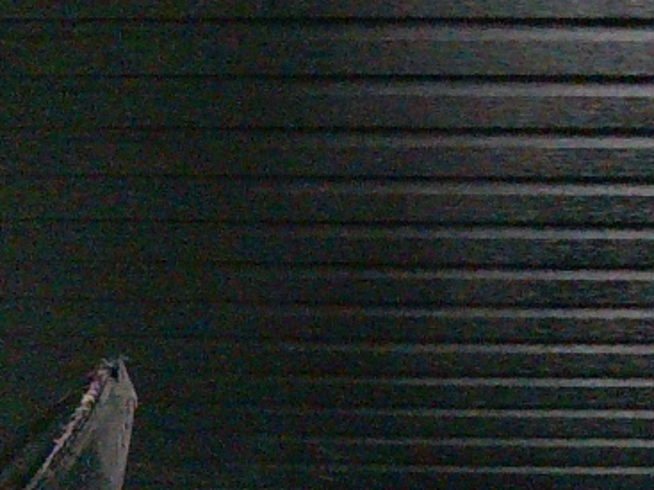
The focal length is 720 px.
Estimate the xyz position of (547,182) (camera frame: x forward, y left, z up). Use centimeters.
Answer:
(30.4, -9.5, 2.7)

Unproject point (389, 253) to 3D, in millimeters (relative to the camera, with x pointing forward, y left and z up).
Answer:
(329, -29, -4)

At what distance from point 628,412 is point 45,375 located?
11.99 inches

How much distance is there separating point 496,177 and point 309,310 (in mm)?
111

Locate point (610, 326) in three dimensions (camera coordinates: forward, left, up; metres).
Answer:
(0.344, -0.138, -0.040)

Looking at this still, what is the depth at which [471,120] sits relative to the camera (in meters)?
0.290

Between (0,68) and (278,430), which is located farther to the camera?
(278,430)

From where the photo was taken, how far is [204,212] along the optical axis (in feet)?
1.057

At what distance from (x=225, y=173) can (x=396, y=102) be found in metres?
0.080

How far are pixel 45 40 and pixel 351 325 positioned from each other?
18.5 cm

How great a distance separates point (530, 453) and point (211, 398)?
177mm

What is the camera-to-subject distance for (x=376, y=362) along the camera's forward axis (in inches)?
14.35

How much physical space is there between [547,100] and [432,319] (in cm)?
12.1

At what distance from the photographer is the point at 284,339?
36.0 cm

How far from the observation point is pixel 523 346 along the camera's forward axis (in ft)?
1.161

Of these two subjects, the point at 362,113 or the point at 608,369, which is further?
the point at 608,369

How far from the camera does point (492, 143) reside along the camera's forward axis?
297 mm

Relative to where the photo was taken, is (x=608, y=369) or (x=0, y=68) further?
(x=608, y=369)

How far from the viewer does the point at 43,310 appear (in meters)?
0.356

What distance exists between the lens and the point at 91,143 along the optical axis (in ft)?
1.004

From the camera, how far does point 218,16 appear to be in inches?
10.74
